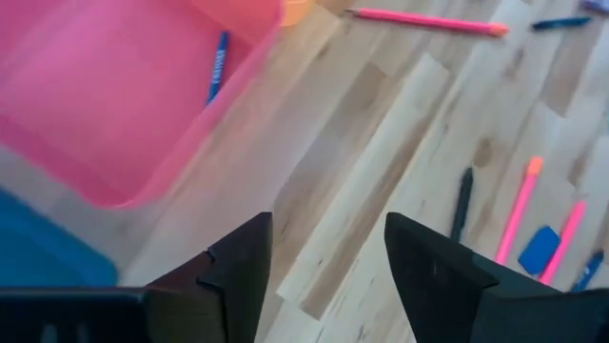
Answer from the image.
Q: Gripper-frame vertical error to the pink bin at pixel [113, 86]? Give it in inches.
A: 1.5 up
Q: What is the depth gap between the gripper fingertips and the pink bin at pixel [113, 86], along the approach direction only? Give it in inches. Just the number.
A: 6.5
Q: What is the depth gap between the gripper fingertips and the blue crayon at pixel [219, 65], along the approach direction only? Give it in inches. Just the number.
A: 7.2
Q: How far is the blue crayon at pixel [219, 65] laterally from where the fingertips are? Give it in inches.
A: 3.4 left
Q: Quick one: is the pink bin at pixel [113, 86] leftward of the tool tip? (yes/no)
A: Yes.
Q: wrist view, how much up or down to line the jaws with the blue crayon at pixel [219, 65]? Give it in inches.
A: 2.1 up
